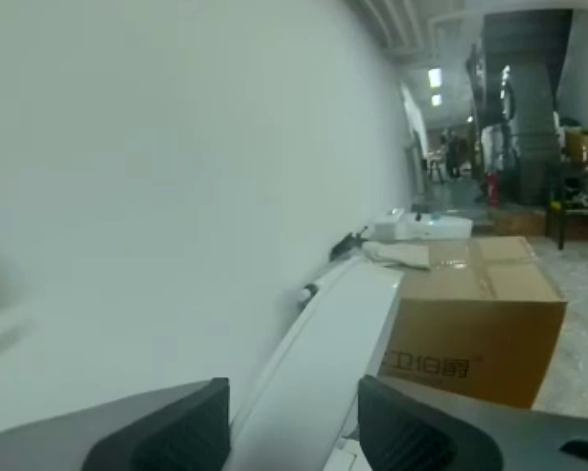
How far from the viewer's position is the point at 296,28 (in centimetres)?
97.5

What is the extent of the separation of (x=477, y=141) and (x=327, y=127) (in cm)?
402.6

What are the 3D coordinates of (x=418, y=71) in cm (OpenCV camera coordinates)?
(206.4, -280.2, 358.9)

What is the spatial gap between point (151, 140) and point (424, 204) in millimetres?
3443

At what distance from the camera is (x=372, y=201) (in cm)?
164.7

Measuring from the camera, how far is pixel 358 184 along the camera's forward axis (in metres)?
1.446

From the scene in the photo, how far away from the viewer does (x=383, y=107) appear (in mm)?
2255

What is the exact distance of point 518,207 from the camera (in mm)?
2416

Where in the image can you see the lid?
(322, 329)

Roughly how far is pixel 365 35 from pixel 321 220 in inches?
89.17

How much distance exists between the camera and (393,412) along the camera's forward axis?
6.4 centimetres

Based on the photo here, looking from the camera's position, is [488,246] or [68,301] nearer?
[68,301]

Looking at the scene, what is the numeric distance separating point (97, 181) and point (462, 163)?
5.473 metres

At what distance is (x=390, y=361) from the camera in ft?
2.389

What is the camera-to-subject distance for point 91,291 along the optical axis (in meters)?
0.342

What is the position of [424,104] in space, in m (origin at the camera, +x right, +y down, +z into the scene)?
(2.356, -2.431, 4.016)

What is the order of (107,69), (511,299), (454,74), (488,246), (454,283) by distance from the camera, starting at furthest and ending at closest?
(454,74) > (488,246) > (454,283) > (511,299) > (107,69)

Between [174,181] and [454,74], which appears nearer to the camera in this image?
[174,181]
